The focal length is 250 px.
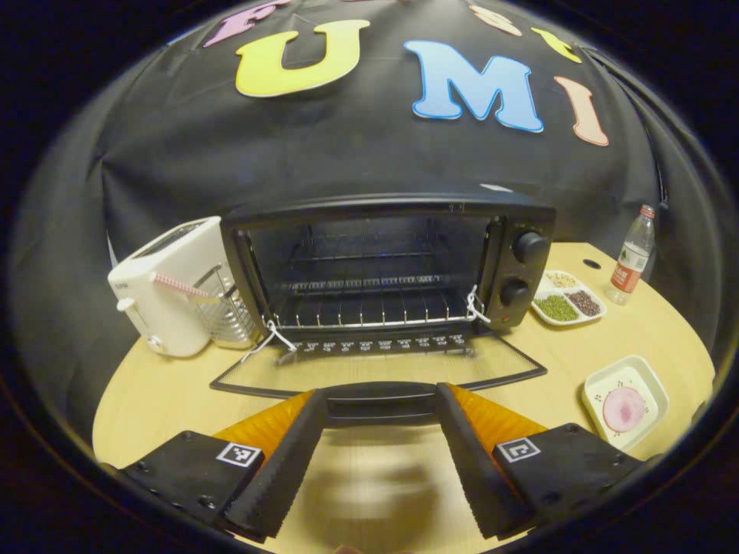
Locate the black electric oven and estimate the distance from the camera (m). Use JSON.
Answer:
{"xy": [382, 206], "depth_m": 0.199}

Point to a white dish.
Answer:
(600,382)

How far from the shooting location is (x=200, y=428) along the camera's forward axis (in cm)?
17.7

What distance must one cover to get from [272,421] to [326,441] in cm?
12.1

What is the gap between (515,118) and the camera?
390 millimetres

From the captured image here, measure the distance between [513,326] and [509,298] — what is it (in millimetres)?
68

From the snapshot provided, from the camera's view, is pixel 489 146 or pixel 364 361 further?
pixel 489 146

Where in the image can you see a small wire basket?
[228,315]

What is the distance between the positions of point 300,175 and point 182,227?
10.79 inches

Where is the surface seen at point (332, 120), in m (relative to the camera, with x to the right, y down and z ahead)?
(-0.080, -0.373, 0.414)

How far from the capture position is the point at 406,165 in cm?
47.1

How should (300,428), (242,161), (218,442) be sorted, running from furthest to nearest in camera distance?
(242,161), (300,428), (218,442)

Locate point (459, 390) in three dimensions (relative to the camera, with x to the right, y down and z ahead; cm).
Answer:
(5.3, 7.7, 12.6)

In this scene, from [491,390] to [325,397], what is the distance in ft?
0.58

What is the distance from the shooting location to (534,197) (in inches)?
19.13

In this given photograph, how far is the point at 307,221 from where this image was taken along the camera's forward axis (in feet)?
0.68

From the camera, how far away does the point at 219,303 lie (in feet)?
0.90

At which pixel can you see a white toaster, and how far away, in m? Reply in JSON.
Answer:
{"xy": [170, 285], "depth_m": 0.237}

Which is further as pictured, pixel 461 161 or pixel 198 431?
pixel 461 161

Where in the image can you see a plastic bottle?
(632, 253)

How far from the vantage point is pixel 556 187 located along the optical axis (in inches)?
18.26

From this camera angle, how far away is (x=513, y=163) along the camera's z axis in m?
0.45
